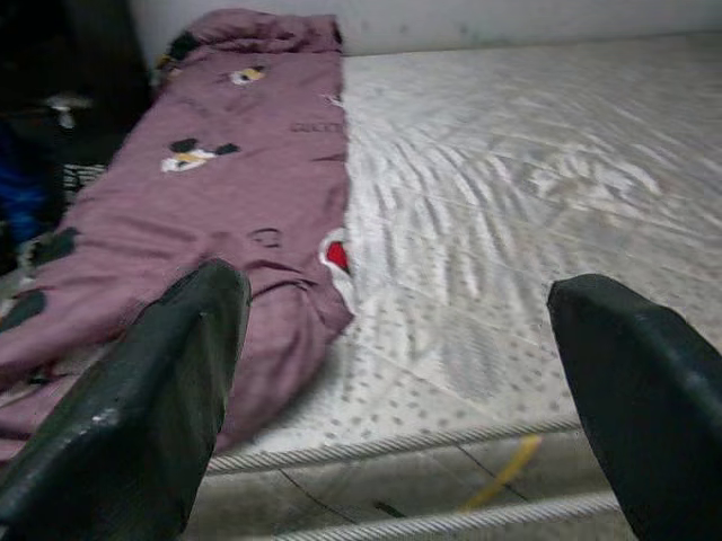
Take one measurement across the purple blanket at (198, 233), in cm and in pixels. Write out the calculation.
True span ≈ 39.4 cm
Opposite edges: (57, 236), (340, 231)
Span in the image = √((340 - 57)² + (236 - 231)²) = 283 px
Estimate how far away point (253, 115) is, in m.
0.956
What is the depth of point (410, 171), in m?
0.770
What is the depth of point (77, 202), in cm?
73.8
